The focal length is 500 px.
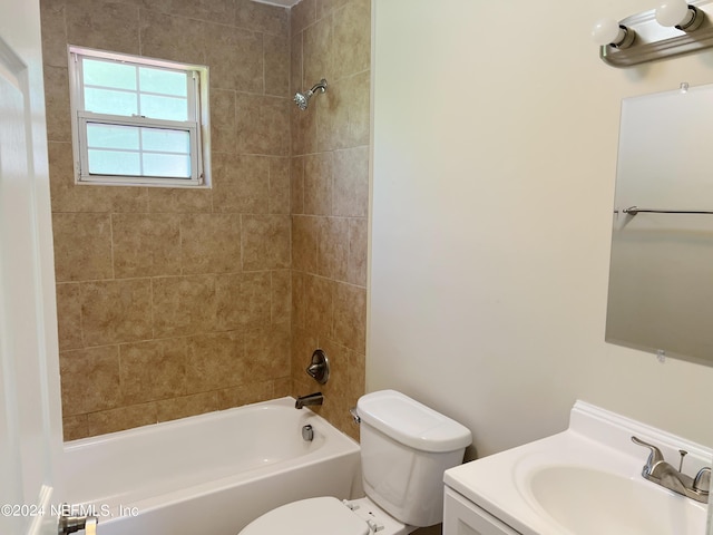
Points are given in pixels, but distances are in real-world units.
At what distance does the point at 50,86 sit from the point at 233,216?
1.02 m

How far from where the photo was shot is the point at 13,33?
0.67 meters

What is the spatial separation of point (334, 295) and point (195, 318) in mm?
801

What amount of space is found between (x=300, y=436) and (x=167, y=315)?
0.98m

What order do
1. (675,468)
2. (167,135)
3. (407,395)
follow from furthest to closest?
(167,135) > (407,395) > (675,468)

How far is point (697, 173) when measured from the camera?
113cm

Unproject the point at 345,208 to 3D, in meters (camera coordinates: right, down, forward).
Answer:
(-0.05, -0.28, 2.39)

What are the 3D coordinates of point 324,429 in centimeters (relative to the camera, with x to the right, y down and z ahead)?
(-16, 84, 259)

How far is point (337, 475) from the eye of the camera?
7.59 feet

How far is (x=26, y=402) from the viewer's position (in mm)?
687

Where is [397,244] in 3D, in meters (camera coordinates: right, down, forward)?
(0.17, -0.09, 2.07)

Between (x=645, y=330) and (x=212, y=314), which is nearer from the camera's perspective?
(x=645, y=330)

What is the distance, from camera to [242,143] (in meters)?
2.74

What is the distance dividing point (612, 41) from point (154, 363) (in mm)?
2448

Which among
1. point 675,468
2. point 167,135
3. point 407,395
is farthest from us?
point 167,135

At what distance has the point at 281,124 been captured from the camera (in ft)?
9.36

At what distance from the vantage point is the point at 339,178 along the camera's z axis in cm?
244

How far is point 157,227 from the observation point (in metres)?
2.57

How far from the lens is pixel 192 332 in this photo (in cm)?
272

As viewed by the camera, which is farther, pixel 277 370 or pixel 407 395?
pixel 277 370

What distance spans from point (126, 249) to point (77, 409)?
83cm

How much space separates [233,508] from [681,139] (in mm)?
2001
